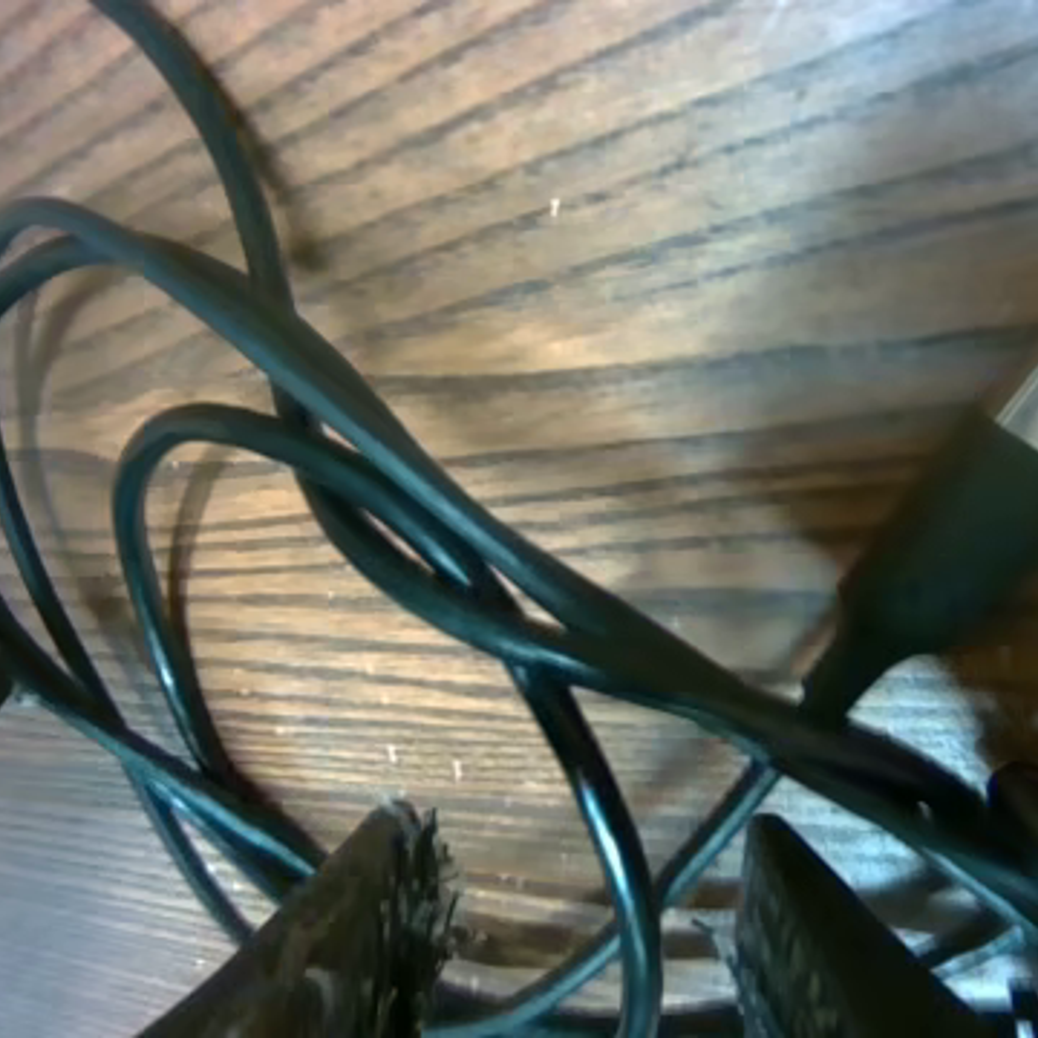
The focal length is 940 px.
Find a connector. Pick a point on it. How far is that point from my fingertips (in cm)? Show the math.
Where the fingertips would meet: pixel (595, 858), depth ≈ 9.5 cm
Connector: pixel (993, 506), depth ≈ 9.6 cm
Forward = object depth - fingertip depth = 9.6 - 9.5 = 0.1 cm
Right of the fingertips ≈ 4.1 cm
Down from the fingertips ≈ -3.6 cm
Straight-line distance = √(forward² + right² + down²) = √(0.1² + 4.1² + (-3.6)²) = 5.5 cm
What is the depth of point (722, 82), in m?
0.105
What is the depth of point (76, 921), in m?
0.215
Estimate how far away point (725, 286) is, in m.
0.112
